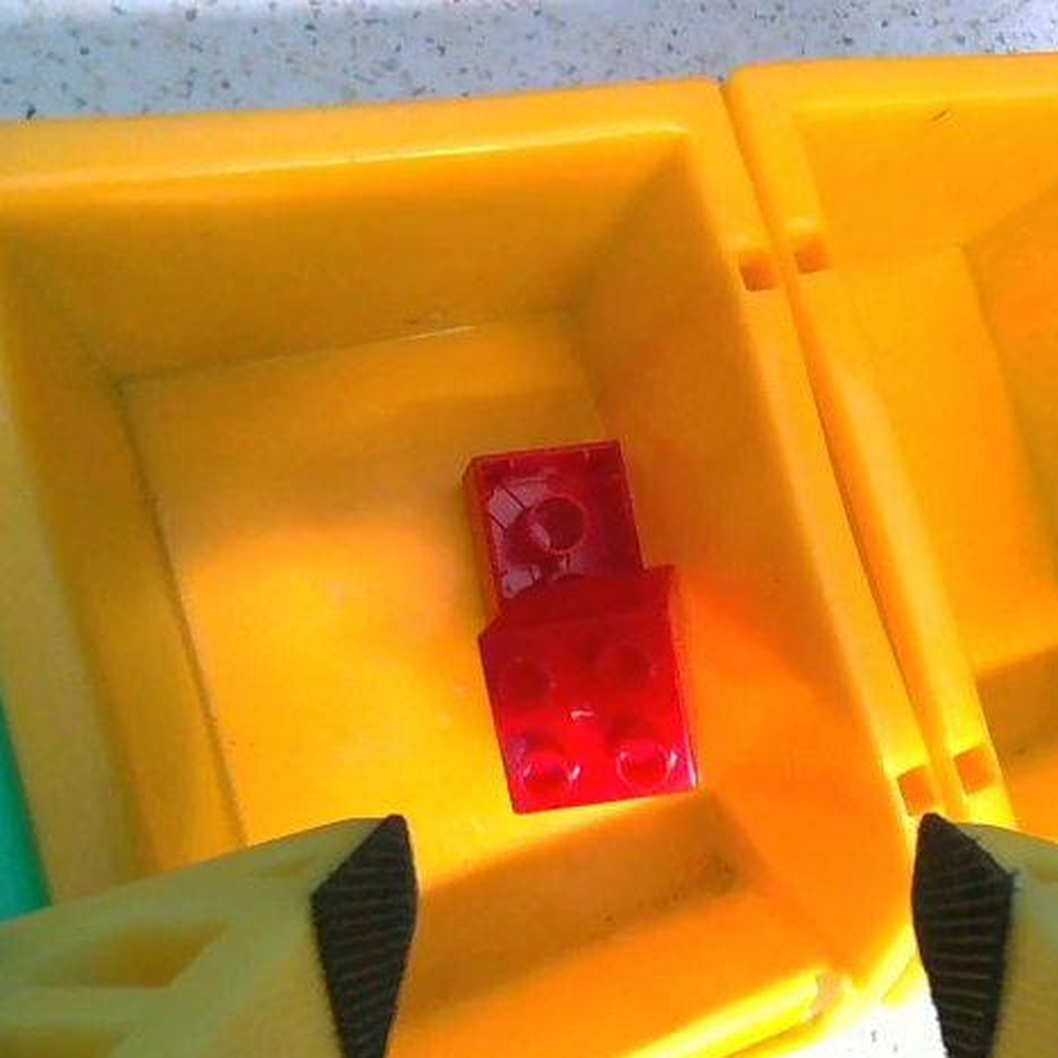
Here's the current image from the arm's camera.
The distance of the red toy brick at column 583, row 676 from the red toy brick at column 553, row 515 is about 4.4 cm.
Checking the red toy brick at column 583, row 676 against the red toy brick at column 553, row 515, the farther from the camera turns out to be the red toy brick at column 553, row 515.
